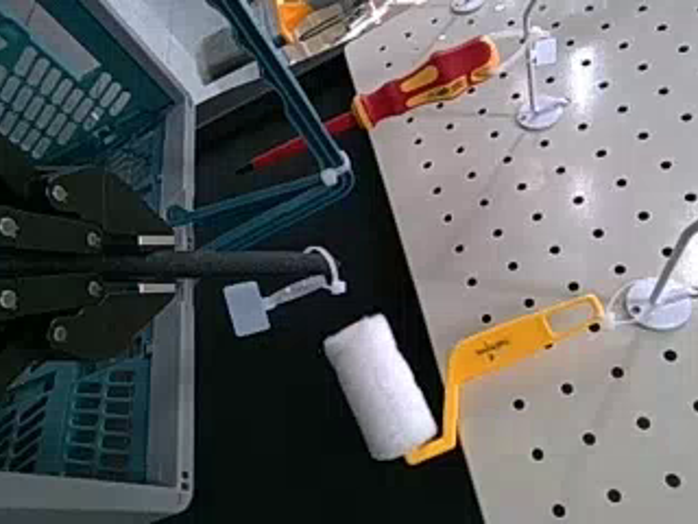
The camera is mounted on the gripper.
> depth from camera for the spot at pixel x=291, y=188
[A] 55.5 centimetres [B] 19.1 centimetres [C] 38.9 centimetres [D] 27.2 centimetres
D
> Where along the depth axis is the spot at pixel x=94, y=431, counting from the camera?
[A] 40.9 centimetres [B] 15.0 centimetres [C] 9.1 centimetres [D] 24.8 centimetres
D
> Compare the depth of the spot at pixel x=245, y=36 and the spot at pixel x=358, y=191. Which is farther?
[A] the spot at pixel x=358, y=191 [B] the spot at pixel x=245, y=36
A
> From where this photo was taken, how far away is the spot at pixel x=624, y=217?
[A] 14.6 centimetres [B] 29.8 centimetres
B
